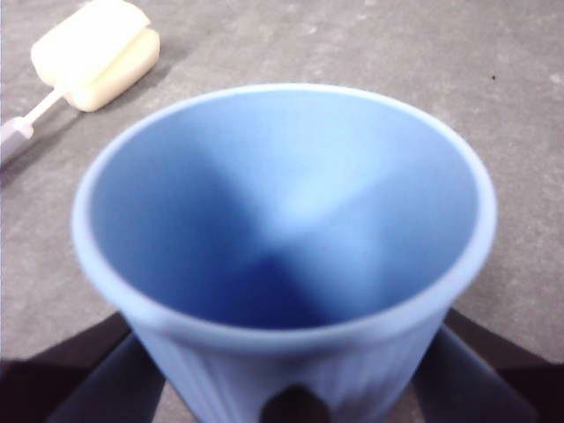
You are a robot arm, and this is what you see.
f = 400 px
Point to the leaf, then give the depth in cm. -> leaf not found
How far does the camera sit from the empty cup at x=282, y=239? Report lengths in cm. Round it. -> 12 centimetres
